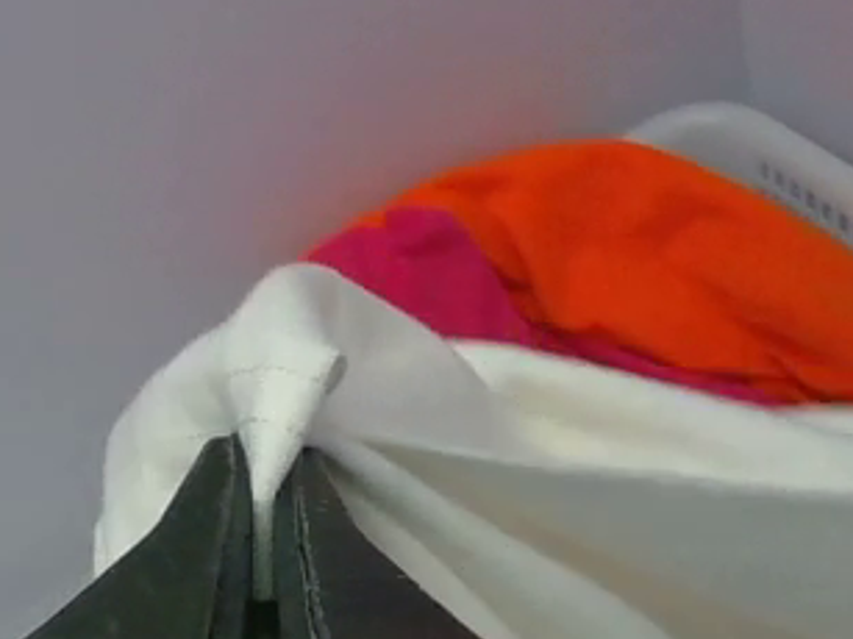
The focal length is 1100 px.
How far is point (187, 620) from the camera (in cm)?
8.6
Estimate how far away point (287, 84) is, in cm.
47.9
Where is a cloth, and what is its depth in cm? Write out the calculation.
Pixel: (620, 245)
Endpoints: (697, 373), (753, 193)
Span in the image = √((753 − 697)² + (373 − 193)²) = 189 px
Actual span ≈ 8.6 cm
Depth = focal length × actual span ÷ span in the image = 1100 × 8.6 ÷ 189 = 50.1 cm
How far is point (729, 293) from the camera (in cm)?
47.8
